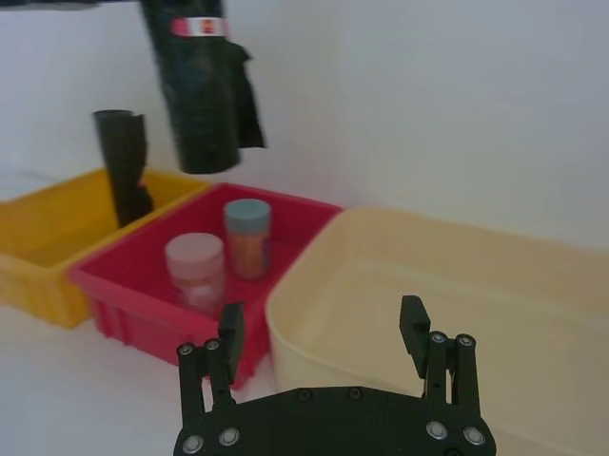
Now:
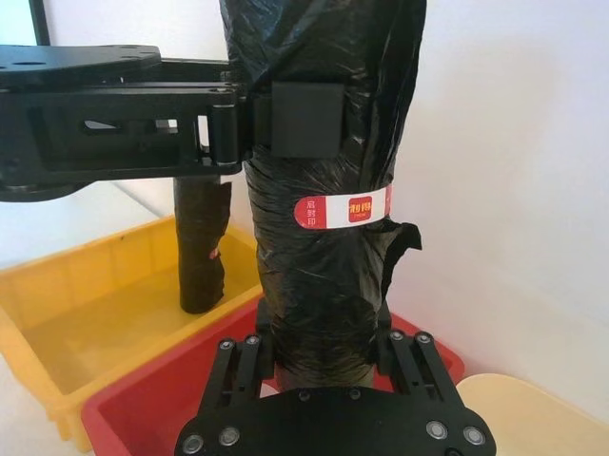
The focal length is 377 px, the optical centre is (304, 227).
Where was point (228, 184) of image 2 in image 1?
[141, 116]
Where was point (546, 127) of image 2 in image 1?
[349, 27]
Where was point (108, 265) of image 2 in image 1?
[48, 215]
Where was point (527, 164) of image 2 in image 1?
[345, 55]
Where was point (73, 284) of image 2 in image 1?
[19, 232]
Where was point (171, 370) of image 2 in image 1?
[129, 249]
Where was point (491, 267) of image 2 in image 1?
[343, 135]
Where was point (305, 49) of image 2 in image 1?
out of view
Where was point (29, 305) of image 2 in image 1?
out of view
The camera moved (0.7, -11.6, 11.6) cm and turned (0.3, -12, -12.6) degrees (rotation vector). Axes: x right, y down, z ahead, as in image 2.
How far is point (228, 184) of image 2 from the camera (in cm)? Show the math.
Match in image 1: (141, 116)
Lens distortion: small
Without the rotation = (141, 116) rotated by (-0.3, 12, 12.6) degrees = (253, 102)
Parallax in y = 102 - 184 = -82 px
Pixels from centre = 102 - 227 = -125 px
Depth = (focal length × move down - pixels from centre × move ahead) / parallax = (377 × (-11.6) - (-125) × 11.6) / (-82) = (-4373.2 - (-1450)) / (-82) = -2923.2 / (-82) = 35.6 cm
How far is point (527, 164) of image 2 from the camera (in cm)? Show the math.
Match in image 1: (345, 55)
Lens distortion: small
Without the rotation = (345, 55) rotated by (-0.3, 12, 12.6) degrees = (467, 70)
Parallax in y = 70 - 164 = -94 px
Pixels from centre = 70 - 227 = -157 px
Depth = (focal length × move down - pixels from centre × move ahead) / parallax = (377 × (-11.6) - (-157) × 11.6) / (-94) = (-4373.2 - (-1821.2)) / (-94) = -2552 / (-94) = 27.1 cm
